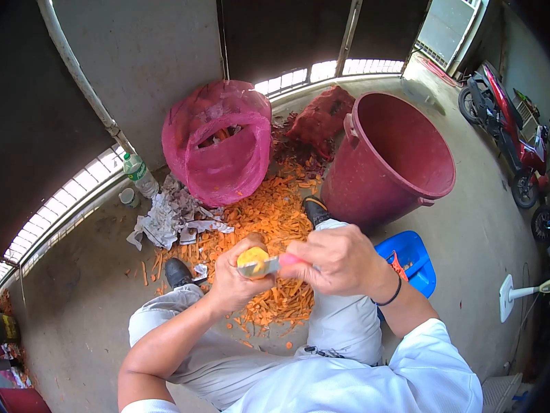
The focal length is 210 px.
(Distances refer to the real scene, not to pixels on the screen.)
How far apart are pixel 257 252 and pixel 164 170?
0.987m

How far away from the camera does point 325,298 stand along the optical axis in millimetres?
420

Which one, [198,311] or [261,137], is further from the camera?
[261,137]

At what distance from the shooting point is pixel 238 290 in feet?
0.873

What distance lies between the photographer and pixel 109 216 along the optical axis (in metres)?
0.892

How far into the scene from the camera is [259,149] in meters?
0.692

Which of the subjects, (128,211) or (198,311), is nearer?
(198,311)

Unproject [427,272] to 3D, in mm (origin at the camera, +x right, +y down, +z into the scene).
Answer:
(553, 231, 586)

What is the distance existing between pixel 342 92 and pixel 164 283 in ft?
5.002

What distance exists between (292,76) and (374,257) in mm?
1305

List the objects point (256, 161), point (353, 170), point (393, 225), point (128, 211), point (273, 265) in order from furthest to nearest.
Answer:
point (393, 225) > point (128, 211) > point (256, 161) > point (353, 170) > point (273, 265)

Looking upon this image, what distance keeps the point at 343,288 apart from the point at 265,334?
2.262 feet

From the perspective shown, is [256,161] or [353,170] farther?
[256,161]

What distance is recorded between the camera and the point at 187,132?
0.699 m

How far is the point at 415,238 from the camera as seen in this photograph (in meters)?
0.627

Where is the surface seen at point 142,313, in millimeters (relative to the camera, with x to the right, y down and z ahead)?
(-271, 223, 334)

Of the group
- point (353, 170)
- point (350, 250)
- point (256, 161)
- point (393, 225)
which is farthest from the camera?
point (393, 225)

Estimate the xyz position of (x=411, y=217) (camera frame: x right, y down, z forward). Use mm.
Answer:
(794, 59, 1042)

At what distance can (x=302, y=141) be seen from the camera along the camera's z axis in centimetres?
112.4

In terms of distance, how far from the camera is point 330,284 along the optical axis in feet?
0.795

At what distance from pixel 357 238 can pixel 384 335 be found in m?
0.376

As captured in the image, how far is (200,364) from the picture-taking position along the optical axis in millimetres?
315

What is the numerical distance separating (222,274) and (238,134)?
0.563 m
